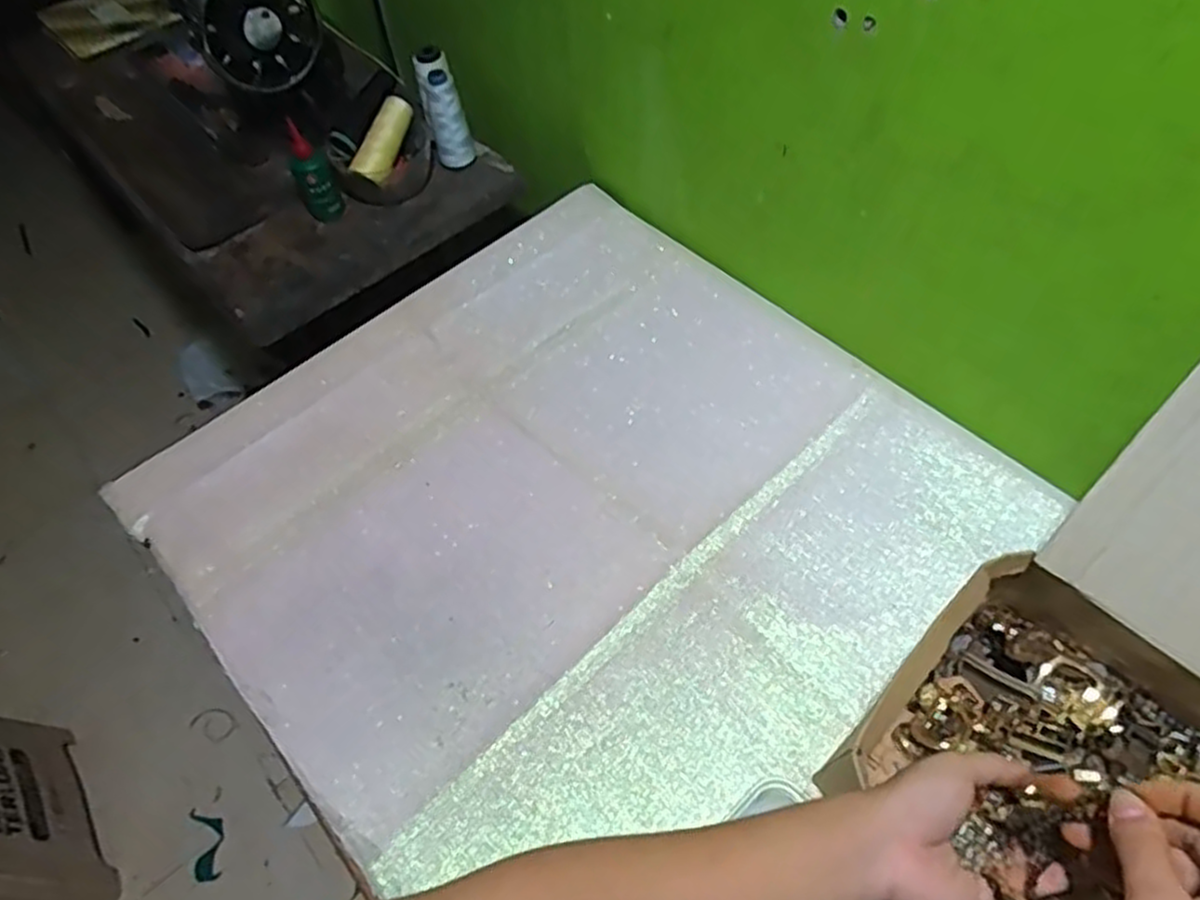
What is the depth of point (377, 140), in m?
0.878
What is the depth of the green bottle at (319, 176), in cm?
86.2
